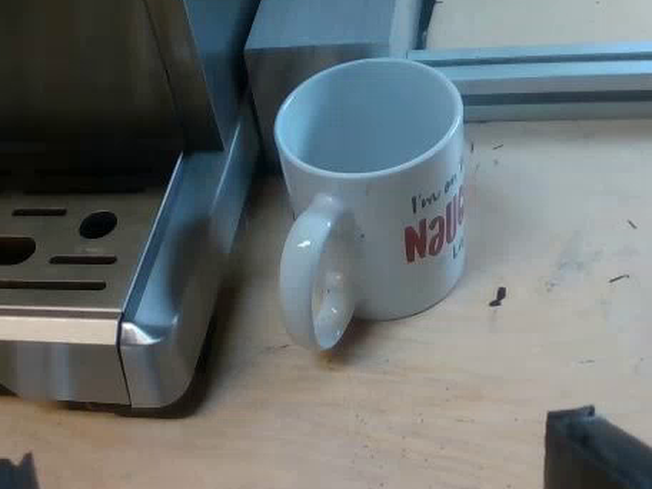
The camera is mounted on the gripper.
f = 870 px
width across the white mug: 76 millimeters
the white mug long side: 121 millimeters
